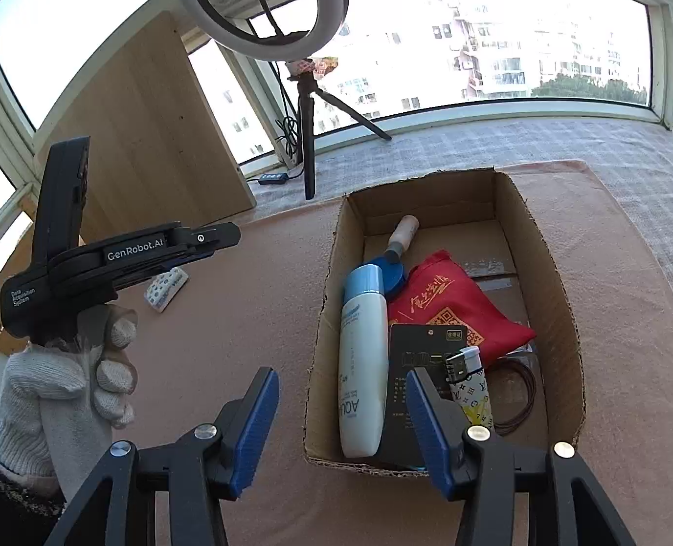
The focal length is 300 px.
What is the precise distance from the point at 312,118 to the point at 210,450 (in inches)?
17.50

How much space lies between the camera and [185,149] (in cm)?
44.5

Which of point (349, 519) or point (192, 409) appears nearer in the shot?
point (349, 519)

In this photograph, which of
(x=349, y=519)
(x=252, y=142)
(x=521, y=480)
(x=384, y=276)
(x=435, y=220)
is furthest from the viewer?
(x=252, y=142)

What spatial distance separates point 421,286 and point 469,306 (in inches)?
1.61

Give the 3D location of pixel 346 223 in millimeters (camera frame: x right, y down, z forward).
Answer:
(10, -49, 296)

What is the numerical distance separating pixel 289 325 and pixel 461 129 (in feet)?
1.448

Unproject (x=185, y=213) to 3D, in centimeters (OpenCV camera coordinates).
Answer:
(-29.3, -12.1, 53.0)

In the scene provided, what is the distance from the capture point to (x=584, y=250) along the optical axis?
232 mm

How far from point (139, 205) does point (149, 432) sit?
1.505 ft

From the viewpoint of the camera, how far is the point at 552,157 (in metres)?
0.344

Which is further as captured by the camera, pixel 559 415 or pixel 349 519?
pixel 349 519

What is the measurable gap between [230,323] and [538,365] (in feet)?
1.054

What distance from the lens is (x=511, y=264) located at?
25.1cm

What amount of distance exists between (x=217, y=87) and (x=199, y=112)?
0.128 metres

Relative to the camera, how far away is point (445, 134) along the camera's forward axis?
0.467m

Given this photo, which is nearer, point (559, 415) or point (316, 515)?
point (559, 415)

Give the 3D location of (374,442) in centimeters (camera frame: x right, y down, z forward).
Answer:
(2.2, 10.0, 15.8)

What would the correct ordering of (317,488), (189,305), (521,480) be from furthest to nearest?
(189,305) > (317,488) > (521,480)

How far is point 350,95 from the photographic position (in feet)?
1.665

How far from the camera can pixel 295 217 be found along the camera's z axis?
1.425 ft

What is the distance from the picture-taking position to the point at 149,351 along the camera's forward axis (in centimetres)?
36.8

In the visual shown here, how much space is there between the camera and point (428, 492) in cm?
16.3
